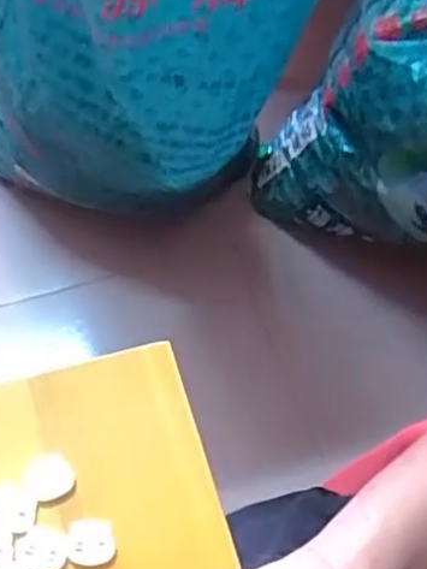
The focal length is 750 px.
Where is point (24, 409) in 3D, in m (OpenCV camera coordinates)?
(-0.093, 0.061, 0.360)

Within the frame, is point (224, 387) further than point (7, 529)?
Yes

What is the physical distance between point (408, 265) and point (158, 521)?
706 mm

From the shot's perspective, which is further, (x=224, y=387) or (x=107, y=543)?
(x=224, y=387)

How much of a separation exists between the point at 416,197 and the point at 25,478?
2.054 feet

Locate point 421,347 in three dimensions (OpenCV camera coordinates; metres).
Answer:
(0.305, 0.094, 1.132)

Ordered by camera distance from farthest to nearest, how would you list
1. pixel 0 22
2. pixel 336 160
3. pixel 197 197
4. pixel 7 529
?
pixel 197 197, pixel 336 160, pixel 0 22, pixel 7 529

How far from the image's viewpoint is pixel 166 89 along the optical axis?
27.15 inches

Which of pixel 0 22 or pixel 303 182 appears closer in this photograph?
pixel 0 22

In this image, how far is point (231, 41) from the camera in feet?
2.08

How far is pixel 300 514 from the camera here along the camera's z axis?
1.413ft

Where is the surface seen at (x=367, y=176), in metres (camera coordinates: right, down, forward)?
(0.173, -0.121, 0.884)

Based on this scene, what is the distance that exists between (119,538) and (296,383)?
2.588ft

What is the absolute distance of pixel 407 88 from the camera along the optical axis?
79.8cm

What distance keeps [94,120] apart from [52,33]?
95mm

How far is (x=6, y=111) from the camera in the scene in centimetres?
83.5

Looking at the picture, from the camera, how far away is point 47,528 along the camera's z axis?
13.26 inches

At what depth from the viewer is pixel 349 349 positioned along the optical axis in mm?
1122

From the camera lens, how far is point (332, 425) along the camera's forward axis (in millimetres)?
1110

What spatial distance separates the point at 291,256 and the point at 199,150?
0.36m

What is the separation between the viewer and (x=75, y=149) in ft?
2.76

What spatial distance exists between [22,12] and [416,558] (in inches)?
24.34

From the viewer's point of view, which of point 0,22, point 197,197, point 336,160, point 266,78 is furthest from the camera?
point 197,197
